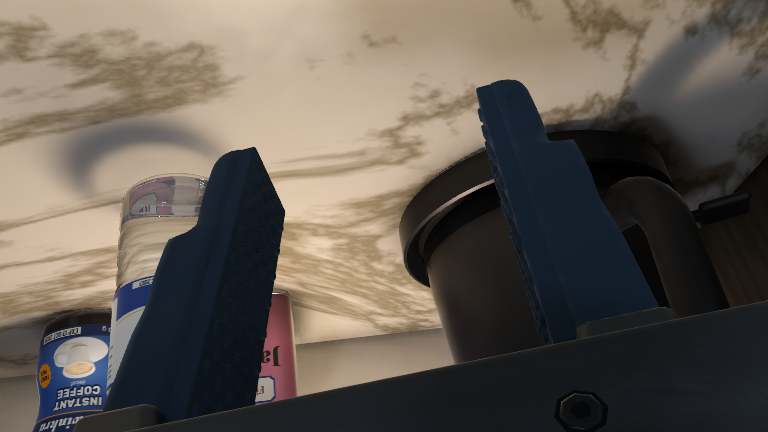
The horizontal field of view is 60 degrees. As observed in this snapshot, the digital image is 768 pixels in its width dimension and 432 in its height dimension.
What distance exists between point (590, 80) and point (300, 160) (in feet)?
0.526

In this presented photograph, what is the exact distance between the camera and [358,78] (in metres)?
0.318

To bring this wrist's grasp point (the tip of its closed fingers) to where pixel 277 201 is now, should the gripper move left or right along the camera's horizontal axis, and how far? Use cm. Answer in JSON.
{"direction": "left", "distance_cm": 2.3}

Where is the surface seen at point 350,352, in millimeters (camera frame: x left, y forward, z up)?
(31, 611, -126)

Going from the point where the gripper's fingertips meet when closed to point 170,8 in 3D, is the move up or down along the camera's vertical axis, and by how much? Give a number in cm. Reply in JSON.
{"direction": "up", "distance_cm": 6.9}

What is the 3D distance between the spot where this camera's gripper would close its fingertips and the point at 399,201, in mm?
266

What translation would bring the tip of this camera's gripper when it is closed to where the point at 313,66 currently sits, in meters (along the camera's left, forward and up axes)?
(0.030, 0.153, 0.054)

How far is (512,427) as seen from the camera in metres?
0.062

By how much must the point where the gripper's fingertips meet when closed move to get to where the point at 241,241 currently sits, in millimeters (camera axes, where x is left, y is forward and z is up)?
(26, -25, -20)

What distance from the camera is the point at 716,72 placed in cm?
35.3

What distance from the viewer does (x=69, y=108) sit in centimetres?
30.7

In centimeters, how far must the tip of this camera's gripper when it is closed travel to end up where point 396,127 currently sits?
20.3

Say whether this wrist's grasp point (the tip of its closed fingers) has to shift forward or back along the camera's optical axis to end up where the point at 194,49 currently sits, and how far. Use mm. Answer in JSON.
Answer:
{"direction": "forward", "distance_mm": 134}

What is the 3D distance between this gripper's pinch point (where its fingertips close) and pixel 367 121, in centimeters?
19.6

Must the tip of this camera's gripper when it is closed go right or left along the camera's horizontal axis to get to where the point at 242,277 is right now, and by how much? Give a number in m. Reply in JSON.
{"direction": "left", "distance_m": 0.024}

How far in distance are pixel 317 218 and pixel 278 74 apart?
5.27 inches

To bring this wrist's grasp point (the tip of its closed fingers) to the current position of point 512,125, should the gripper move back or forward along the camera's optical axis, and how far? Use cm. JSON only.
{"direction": "back", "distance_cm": 2.7}

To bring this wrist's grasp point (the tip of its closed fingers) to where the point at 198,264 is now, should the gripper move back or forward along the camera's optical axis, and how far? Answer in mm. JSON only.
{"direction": "back", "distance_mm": 35}

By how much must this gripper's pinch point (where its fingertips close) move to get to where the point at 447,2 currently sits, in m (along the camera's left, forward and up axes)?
(-0.029, 0.131, 0.077)

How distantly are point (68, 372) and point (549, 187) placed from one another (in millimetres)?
445
